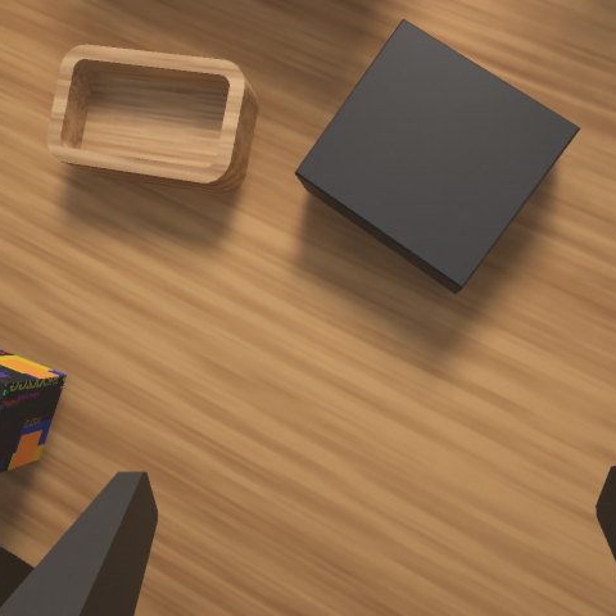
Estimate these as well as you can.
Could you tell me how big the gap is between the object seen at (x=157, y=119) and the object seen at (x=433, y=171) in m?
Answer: approximately 0.03 metres
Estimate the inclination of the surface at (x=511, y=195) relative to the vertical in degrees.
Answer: approximately 90 degrees
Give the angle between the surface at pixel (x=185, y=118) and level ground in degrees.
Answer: approximately 0 degrees
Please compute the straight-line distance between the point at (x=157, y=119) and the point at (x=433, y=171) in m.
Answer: approximately 0.12 metres
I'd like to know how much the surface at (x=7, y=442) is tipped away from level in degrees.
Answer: approximately 90 degrees
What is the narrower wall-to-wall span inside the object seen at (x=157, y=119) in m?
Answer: approximately 0.04 metres
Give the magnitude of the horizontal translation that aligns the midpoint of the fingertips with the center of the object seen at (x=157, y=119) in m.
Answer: approximately 0.15 metres
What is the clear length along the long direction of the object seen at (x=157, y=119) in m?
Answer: approximately 0.07 metres
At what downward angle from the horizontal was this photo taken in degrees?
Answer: approximately 79 degrees
